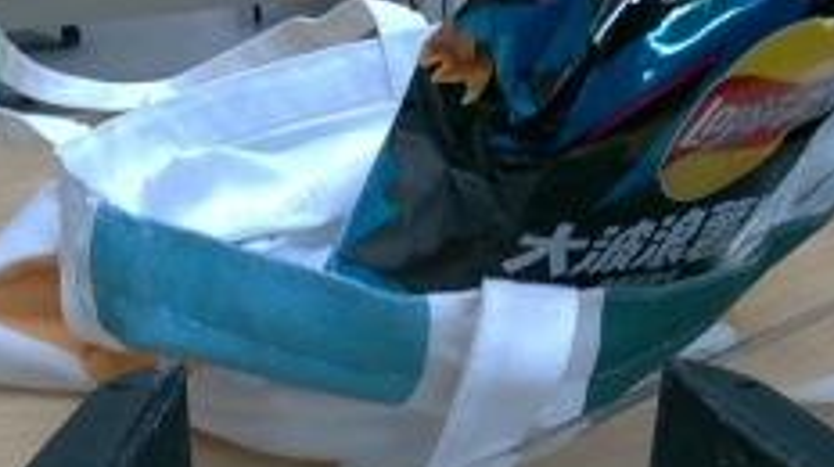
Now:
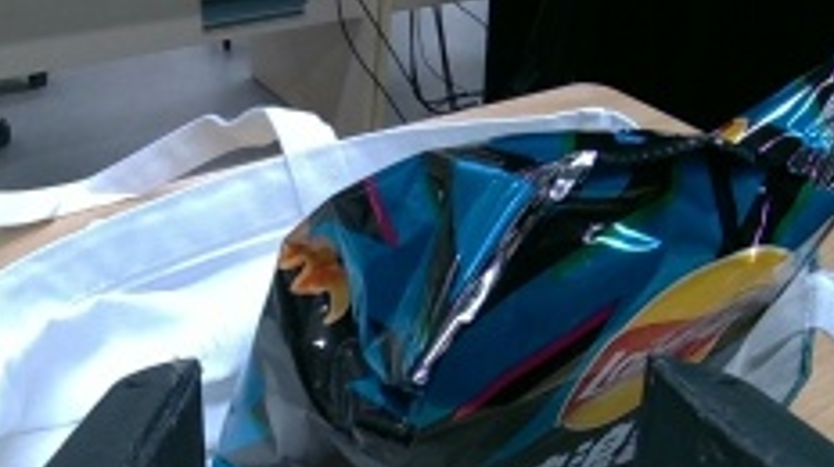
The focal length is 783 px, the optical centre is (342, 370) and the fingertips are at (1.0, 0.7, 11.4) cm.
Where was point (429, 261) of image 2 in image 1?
[581, 5]
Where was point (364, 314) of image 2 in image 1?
[512, 67]
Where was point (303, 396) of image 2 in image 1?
[440, 164]
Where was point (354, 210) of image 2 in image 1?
out of view
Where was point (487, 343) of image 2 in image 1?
[622, 71]
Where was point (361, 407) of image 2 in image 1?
[498, 154]
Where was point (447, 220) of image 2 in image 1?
out of view
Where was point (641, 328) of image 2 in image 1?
[737, 78]
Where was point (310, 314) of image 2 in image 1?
[448, 98]
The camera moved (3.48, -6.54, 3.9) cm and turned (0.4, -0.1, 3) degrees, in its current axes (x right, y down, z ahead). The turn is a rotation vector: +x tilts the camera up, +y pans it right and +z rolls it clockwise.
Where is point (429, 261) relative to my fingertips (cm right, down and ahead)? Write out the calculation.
Same point in image 1: (581, 5)
Lens distortion: small
Without the rotation = (581, 5) rotated by (-0.4, 0.1, -3) degrees = (562, -1)
Disparity in y = -1 - 261 = -262 px
Pixels from centre = -1 - 370 = -371 px
Depth = (focal length × move down - pixels from centre × move ahead) / disparity = (783 × (-6.54) - (-371) × 3.9) / (-262) = (-5120.82 - (-1446.9)) / (-262) = -3673.92 / (-262) = 14.0 cm
Right of the camera = (x - centre x) × depth / focal length = (429 - 342) × 14.0 / 783 = 1.6 cm
Down from the camera = (y - centre y) × depth / focal length = (261 - 370) × 14.0 / 783 = -1.9 cm
From the fingertips = (right, down, depth) - fingertips = (1.6, -1.9, 14.0) - (1.0, 0.7, 11.4) = (0.6, -2.6, 2.6) cm
Would closing now pinch that exact spot? no
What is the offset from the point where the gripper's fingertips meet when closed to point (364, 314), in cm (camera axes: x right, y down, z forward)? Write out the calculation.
Same point in image 1: (512, 67)
Lens distortion: small
Without the rotation = (512, 67) rotated by (-0.4, 0.1, -3) degrees = (497, 65)
Disparity in y = 65 - 314 = -249 px
Pixels from centre = 65 - 370 = -305 px
Depth = (focal length × move down - pixels from centre × move ahead) / disparity = (783 × (-6.54) - (-305) × 3.9) / (-249) = (-5120.82 - (-1189.5)) / (-249) = -3931.32 / (-249) = 15.8 cm
Right of the camera = (x - centre x) × depth / focal length = (364 - 342) × 15.8 / 783 = 0.4 cm
Down from the camera = (y - centre y) × depth / focal length = (314 - 370) × 15.8 / 783 = -1.1 cm
From the fingertips = (right, down, depth) - fingertips = (0.4, -1.1, 15.8) - (1.0, 0.7, 11.4) = (-0.6, -1.8, 4.4) cm
Would closing now pinch that exact spot? no
